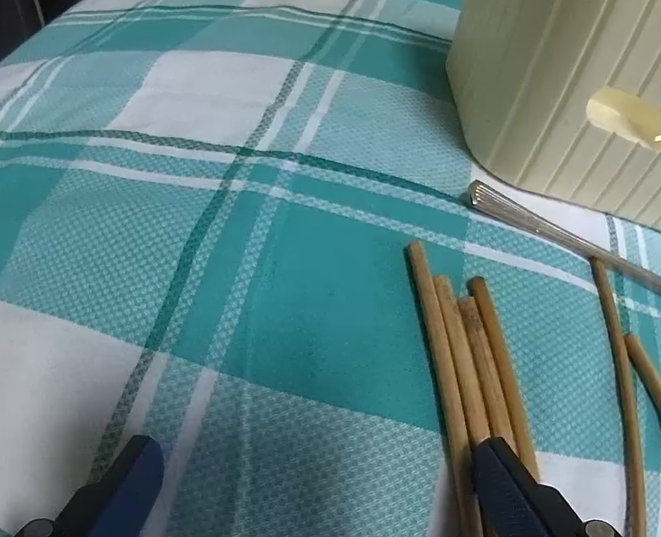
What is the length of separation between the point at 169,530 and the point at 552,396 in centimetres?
12.5

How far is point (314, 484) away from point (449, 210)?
11.4cm

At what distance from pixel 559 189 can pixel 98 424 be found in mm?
203

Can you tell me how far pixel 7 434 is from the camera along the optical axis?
0.325 feet

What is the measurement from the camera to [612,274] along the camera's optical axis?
159 millimetres

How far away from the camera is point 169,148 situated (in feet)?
0.567

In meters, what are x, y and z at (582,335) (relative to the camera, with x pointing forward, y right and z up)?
(0.138, 0.095, -0.022)

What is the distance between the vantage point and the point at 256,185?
0.163m

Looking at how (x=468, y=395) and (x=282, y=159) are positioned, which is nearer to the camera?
(x=468, y=395)

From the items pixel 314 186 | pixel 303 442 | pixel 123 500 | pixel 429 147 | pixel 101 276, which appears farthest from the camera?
pixel 429 147

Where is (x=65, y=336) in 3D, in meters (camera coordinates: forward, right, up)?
(0.120, -0.088, -0.020)

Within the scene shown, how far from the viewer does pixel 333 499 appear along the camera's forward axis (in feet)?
0.335

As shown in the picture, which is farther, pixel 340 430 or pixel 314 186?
pixel 314 186

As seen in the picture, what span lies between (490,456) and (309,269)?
0.269ft

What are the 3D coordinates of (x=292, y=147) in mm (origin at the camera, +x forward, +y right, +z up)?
(177, -16, 52)

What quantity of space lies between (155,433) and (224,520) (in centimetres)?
3.2

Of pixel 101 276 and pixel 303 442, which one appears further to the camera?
pixel 101 276

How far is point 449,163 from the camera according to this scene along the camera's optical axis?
0.183 metres

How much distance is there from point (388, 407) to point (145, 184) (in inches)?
4.97

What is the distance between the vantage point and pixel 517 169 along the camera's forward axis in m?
0.170

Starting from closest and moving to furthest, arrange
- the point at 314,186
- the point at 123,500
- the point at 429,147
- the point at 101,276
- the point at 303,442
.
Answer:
the point at 123,500 → the point at 303,442 → the point at 101,276 → the point at 314,186 → the point at 429,147

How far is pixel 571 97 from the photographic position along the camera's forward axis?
0.134 meters

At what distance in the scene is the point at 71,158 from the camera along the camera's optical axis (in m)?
0.168
